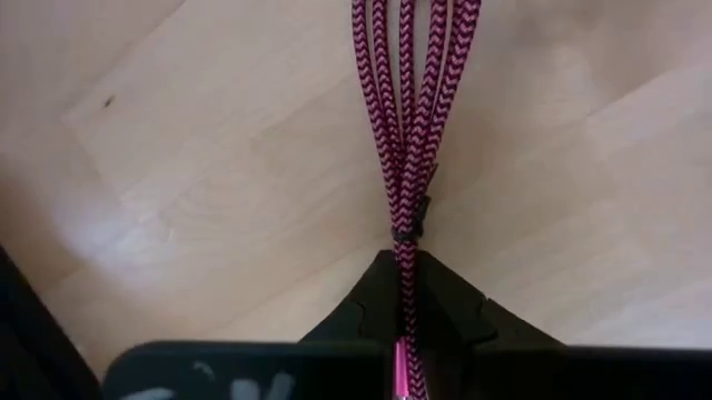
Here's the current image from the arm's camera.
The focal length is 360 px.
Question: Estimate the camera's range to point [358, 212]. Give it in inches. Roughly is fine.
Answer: 4 inches

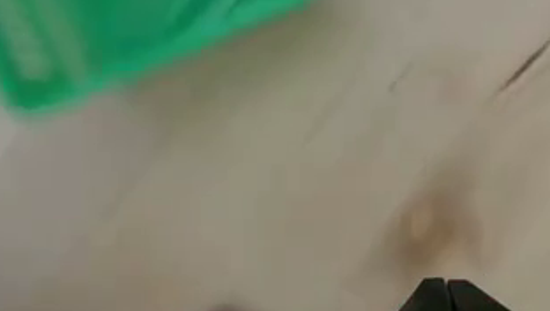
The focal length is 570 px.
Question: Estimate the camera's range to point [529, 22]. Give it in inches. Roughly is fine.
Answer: 9 inches

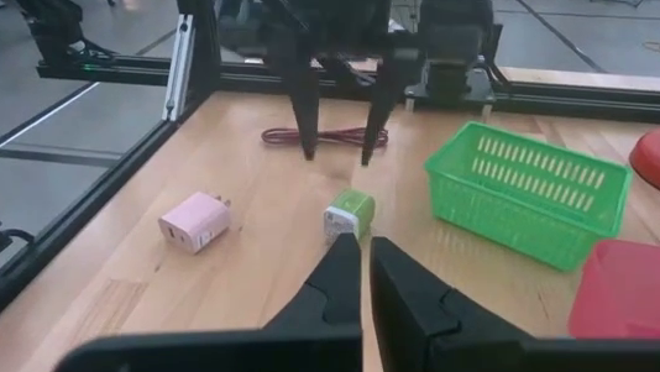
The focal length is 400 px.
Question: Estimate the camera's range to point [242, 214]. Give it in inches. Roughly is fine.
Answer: 15 inches

